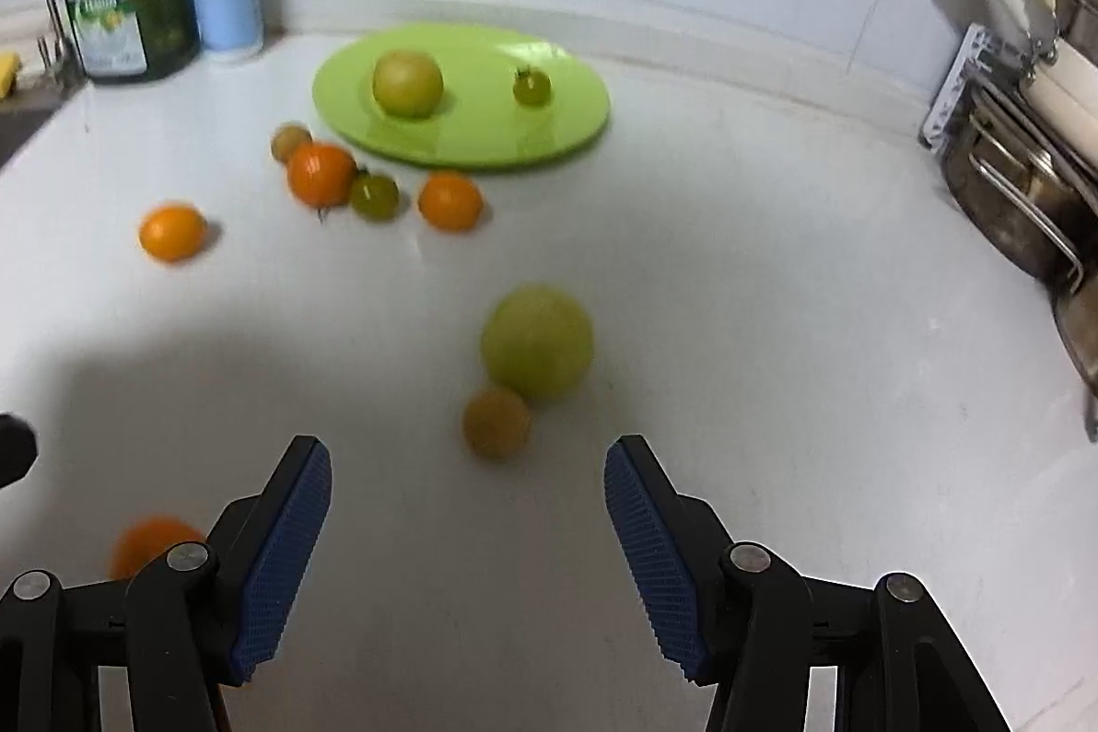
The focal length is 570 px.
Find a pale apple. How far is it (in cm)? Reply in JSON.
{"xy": [406, 82], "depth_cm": 36.7}
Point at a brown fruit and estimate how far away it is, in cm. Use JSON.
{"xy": [496, 422], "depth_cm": 22.1}
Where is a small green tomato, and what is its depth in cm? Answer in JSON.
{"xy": [532, 87], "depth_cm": 40.4}
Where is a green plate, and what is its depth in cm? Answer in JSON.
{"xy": [579, 128], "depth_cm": 38.2}
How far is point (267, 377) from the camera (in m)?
0.253
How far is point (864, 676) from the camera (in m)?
0.051
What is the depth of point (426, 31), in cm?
47.4
